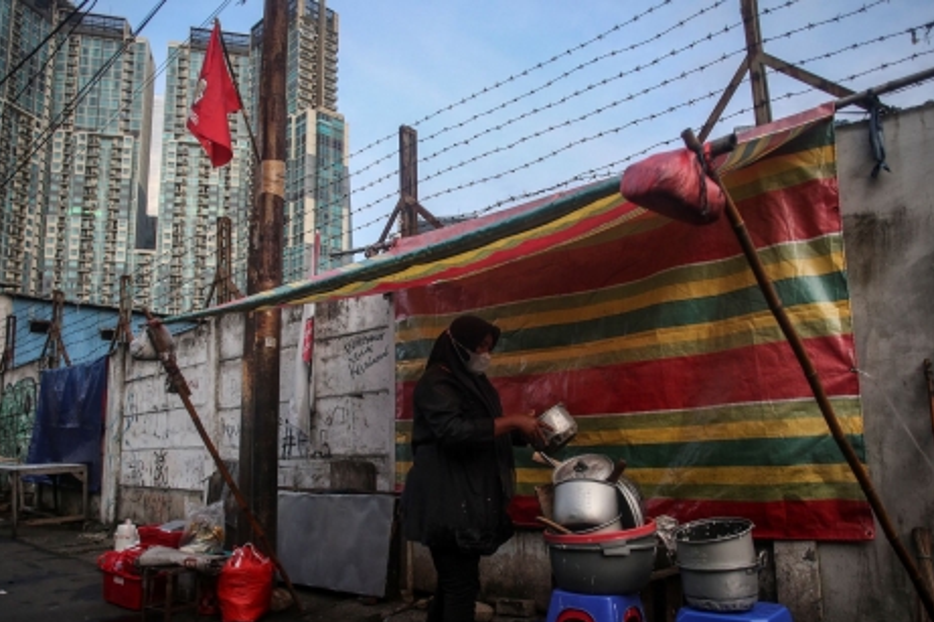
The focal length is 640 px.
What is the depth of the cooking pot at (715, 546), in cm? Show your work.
Edge pixels: (676, 543), (754, 543)
Physical span ≈ 27.6 cm
Apparent span = 754 - 676 = 78 px
Depth = focal length × physical span / apparent span = 640 × 27.6 / 78 = 226.5 cm
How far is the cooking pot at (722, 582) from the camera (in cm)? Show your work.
Edge pixels: (683, 593), (759, 582)
Physical span ≈ 27.0 cm
Apparent span = √((759 - 683)² + (593 - 582)²) = 77 px
Depth = focal length × physical span / apparent span = 640 × 27.0 / 77 = 224.4 cm
